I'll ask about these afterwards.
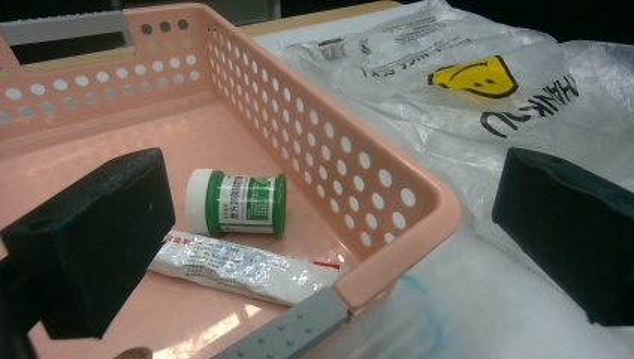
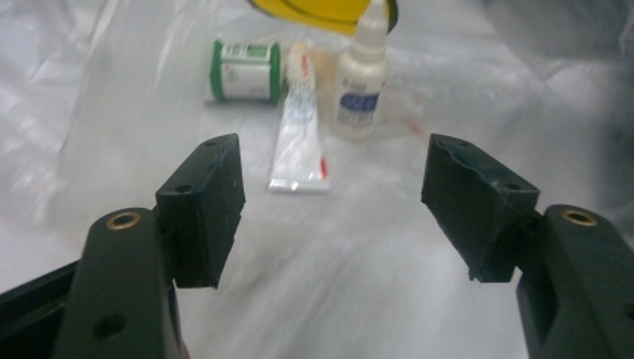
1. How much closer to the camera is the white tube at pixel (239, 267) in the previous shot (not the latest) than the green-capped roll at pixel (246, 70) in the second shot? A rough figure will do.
3 cm.
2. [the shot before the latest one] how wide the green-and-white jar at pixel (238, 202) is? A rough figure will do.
3 cm.
